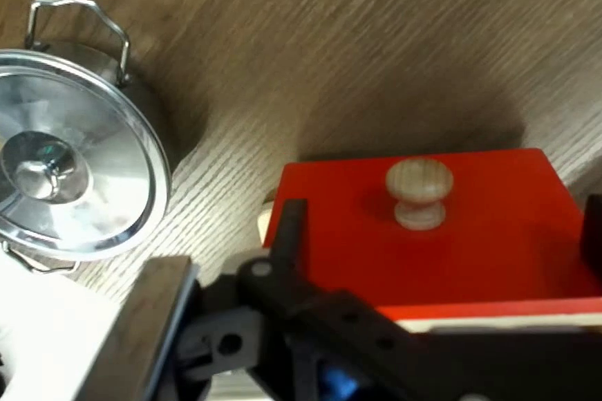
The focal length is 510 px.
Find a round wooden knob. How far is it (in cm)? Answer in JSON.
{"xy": [419, 179], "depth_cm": 18.6}
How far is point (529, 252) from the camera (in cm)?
16.8
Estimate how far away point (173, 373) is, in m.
0.09
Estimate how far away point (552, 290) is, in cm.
15.3
